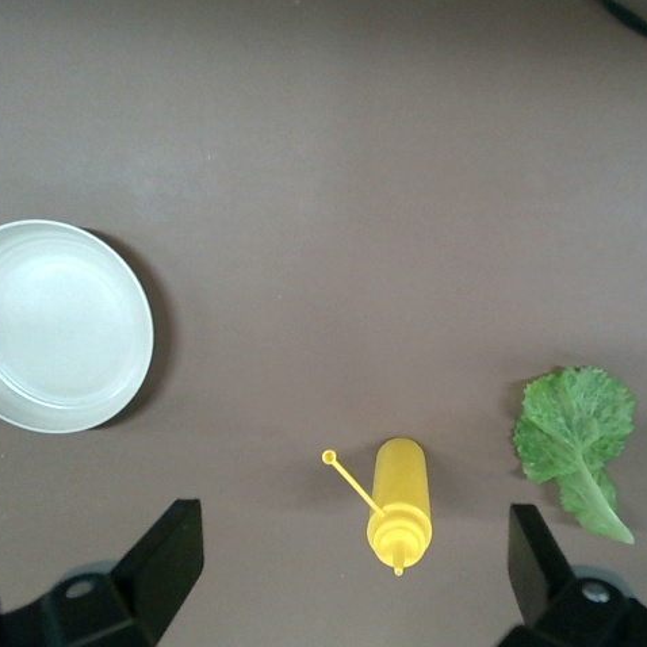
Which way, left or right, would I slide the gripper in a photo edit to move it toward the lettuce? Answer in JSON.
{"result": "right"}
After releasing the lettuce, which way in the camera image should the wrist move to get to the yellow sauce bottle at (398, 525), right or left? Answer in JSON.
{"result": "left"}
